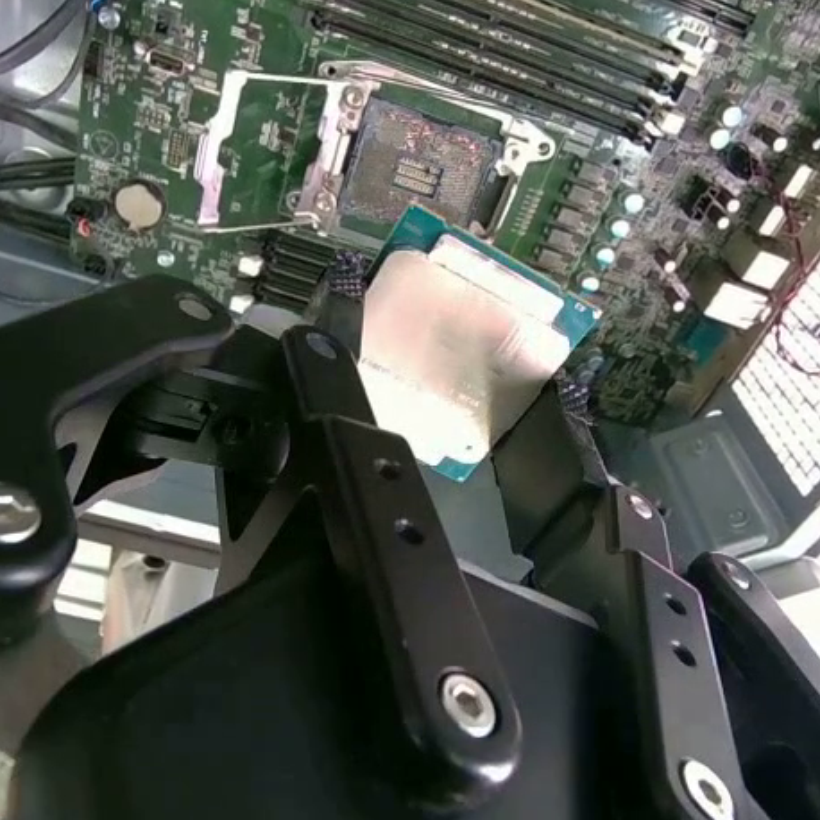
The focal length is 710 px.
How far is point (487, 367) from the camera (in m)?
0.147
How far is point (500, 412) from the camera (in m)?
0.153
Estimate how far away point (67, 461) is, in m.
0.085
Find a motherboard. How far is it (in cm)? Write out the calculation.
Pixel: (602, 126)
Edges: (77, 203), (815, 203)
Size in the image = 815 - 77 = 738 px
True size ≈ 31.6 cm
Distance from the camera = focal length * true size / size in the image = 710 * 31.6 / 738 = 30.4 cm
